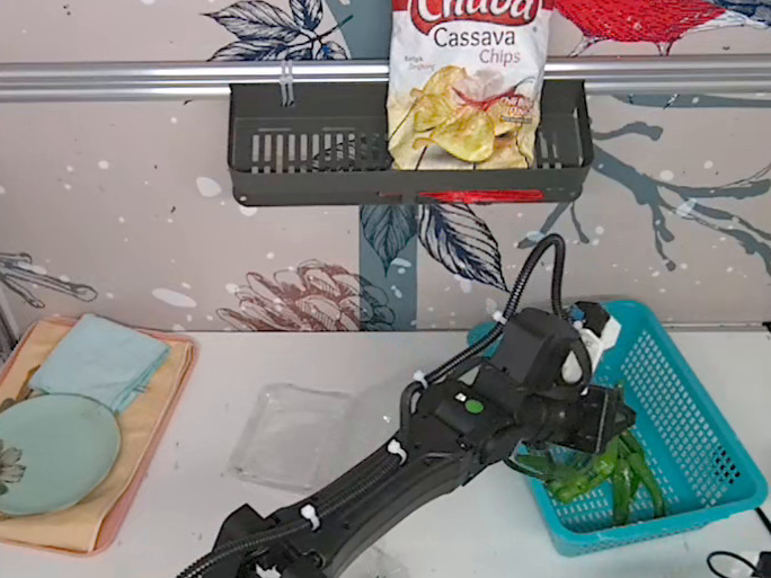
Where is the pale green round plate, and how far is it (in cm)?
(68, 446), 108.6 cm
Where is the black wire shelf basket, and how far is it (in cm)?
(286, 150), 94.9 cm
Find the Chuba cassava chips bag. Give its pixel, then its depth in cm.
(467, 87), 87.4 cm
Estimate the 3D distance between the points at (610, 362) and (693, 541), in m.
0.282
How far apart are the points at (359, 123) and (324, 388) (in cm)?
37.9
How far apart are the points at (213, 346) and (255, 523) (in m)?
0.658
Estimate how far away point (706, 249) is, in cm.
116.4
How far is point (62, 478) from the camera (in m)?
1.048
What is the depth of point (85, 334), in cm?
120.4
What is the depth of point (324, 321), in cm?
125.3
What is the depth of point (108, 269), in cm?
116.8
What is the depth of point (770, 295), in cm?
121.2
